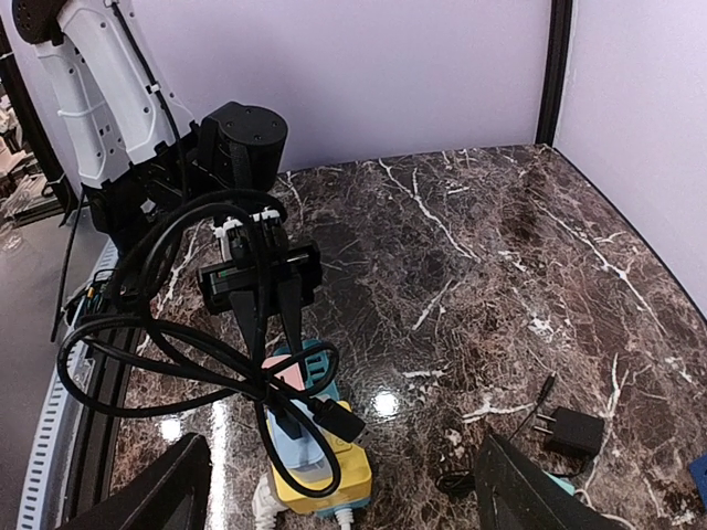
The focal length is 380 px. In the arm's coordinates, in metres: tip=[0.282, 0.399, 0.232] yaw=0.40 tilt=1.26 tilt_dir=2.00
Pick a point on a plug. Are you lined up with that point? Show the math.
Plug: pixel (576, 433)
Going straight down, the gripper lands: below the picture
Gap right in the picture ≈ 0.180 m
Gap up in the picture ≈ 0.056 m
Picture right, in the arm's axes = (cos(yaw), sin(yaw)) = (cos(0.40), sin(0.40)) = (0.921, 0.389)
Picture up, in the arm's axes = (-sin(yaw), cos(yaw)) = (-0.389, 0.921)
Move = gap right · picture right + gap up · picture up = 0.180 · (0.921, 0.389) + 0.056 · (-0.389, 0.921) = (0.144, 0.122) m
Target = tip + move = (0.282, 0.399) + (0.144, 0.122) = (0.426, 0.521) m
Distance to move = √(0.144² + 0.122²) = 0.189 m
Lined up (within 0.02 m)? 0.189 ≥ 0.02, so no
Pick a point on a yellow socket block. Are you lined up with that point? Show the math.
Yellow socket block: pixel (357, 477)
Going straight down, the gripper lands: below the picture
Gap right in the picture ≈ -0.003 m
Gap up in the picture ≈ 0.029 m
Picture right, in the arm's axes = (cos(yaw), sin(yaw)) = (cos(0.40), sin(0.40)) = (0.921, 0.389)
Picture up, in the arm's axes = (-sin(yaw), cos(yaw)) = (-0.389, 0.921)
Move = gap right · picture right + gap up · picture up = -0.003 · (0.921, 0.389) + 0.029 · (-0.389, 0.921) = (-0.014, 0.026) m
Target = tip + move = (0.282, 0.399) + (-0.014, 0.026) = (0.268, 0.425) m
Distance to move = √((-0.014)² + 0.026²) = 0.030 m
Lined up (within 0.02 m)? 0.030 ≥ 0.02, so no
